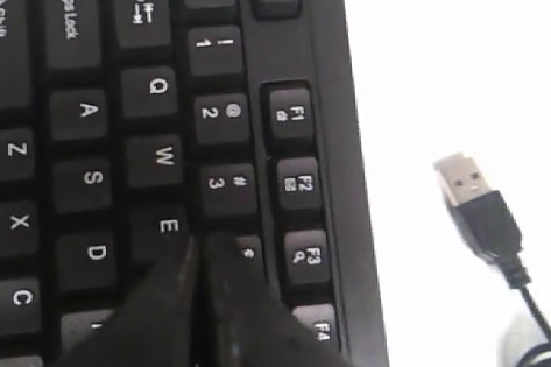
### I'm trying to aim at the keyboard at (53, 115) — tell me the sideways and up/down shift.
0.038 m to the left, then 0.028 m up

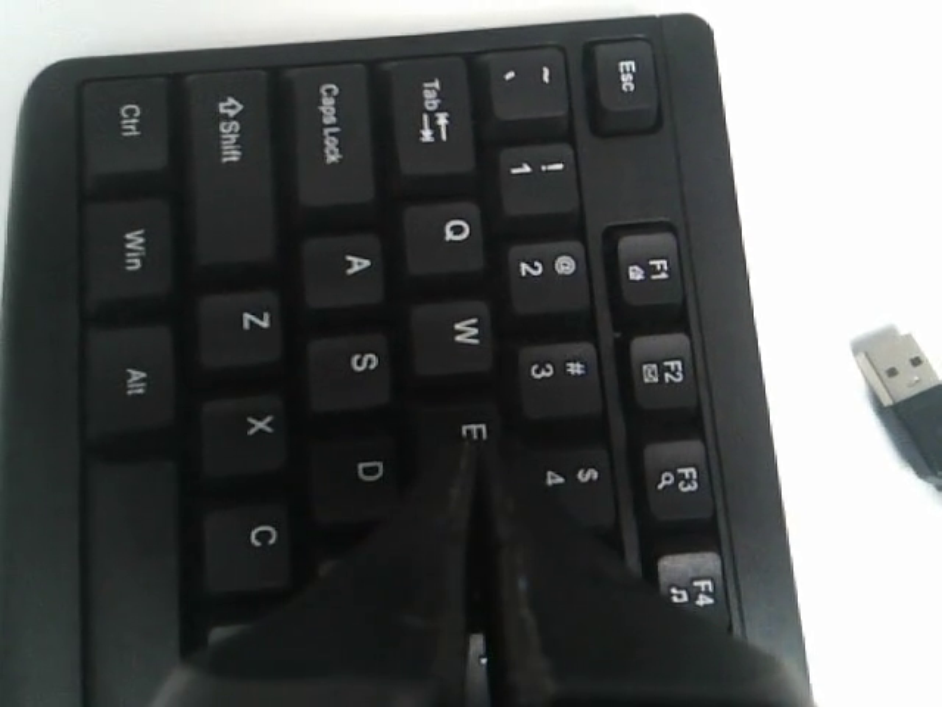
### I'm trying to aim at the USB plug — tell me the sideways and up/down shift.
0.090 m to the right, then 0.009 m up

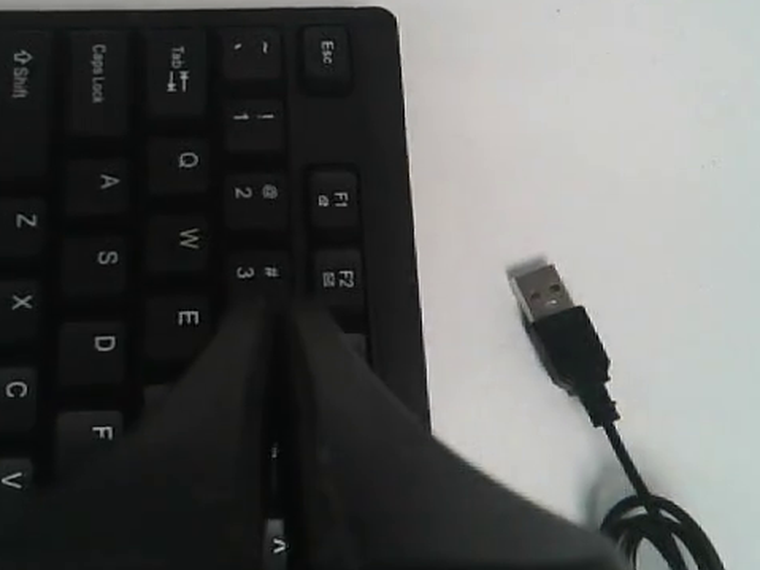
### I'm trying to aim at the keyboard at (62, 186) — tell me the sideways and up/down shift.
0.050 m to the left, then 0.006 m up

